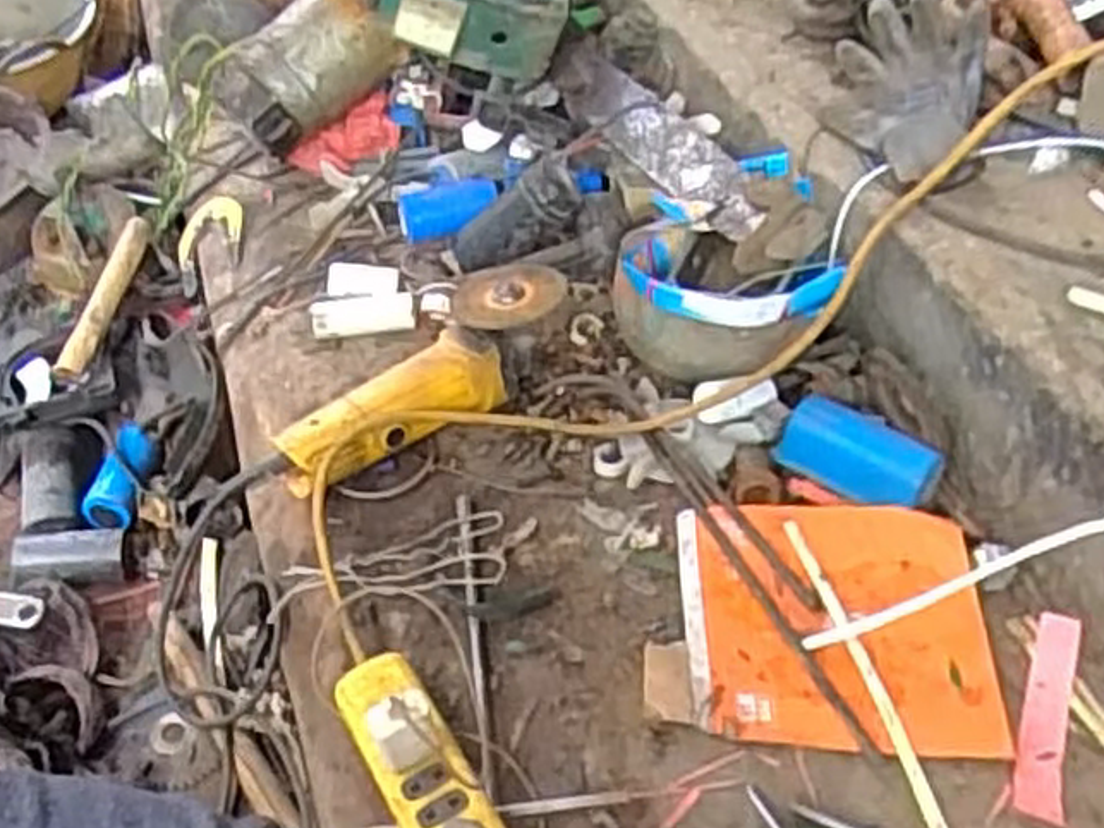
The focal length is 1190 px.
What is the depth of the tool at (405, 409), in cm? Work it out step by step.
Edges: (278, 456), (499, 355)
True size across the line of sight: about 20.8 cm
Size in pixels = sqrt((499 - 278)^2 + (456 - 355)^2) = 243 px
Distance = focal length * true size / size in pixels = 1190 * 20.8 / 243 = 101.9 cm
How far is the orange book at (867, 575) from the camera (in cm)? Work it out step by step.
Edges: (686, 638), (990, 638)
True size across the line of sight: about 21.6 cm
Size in pixels = 990 - 686 = 304 px
Distance = focal length * true size / size in pixels = 1190 * 21.6 / 304 = 84.6 cm
